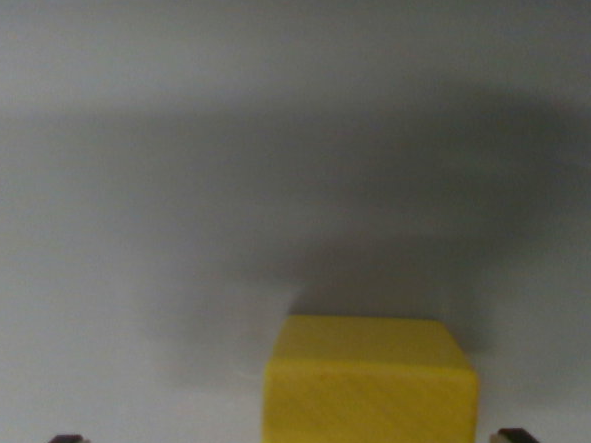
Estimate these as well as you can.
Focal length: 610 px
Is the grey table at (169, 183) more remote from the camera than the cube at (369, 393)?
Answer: Yes
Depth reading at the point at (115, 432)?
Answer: 17.5 centimeters from the camera.
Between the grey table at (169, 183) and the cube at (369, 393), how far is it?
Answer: Approximately 8.1 centimeters.
